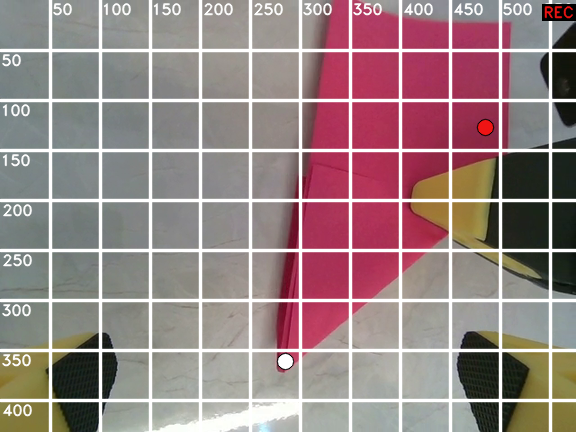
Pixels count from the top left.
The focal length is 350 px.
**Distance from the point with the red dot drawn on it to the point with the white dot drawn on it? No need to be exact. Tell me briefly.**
Just about 18 centimetres.

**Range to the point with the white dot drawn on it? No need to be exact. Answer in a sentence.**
It's 16 centimetres away.

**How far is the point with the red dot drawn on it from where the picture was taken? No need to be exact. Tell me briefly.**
Approximately 21 centimetres.

